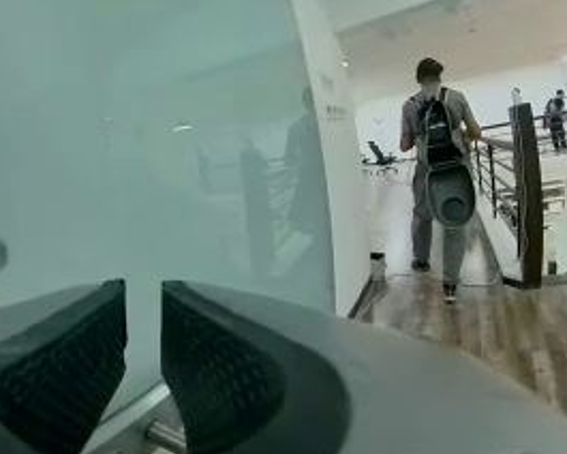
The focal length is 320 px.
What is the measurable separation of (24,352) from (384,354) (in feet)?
0.25

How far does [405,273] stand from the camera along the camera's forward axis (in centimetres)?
325.6

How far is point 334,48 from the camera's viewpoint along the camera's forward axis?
2447mm

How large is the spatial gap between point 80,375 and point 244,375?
0.150 feet

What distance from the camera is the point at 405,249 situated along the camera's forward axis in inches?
145.92

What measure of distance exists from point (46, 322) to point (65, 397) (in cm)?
2.3

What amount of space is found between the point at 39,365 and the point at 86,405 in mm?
38

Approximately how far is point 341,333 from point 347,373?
0.57 inches

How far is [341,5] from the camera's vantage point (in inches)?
91.18

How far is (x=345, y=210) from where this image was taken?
2181mm

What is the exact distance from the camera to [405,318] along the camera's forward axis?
2520mm

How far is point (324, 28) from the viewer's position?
2262 millimetres

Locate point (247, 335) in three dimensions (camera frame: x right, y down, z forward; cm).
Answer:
(-0.7, 2.6, 8.1)

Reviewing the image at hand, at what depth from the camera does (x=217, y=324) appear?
86 mm

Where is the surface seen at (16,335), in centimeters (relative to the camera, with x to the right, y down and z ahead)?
(-5.7, 3.0, 5.9)

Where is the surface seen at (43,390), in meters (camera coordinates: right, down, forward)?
(-0.050, 0.044, 0.063)

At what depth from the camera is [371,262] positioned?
311.2cm

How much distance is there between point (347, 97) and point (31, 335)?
2751 mm
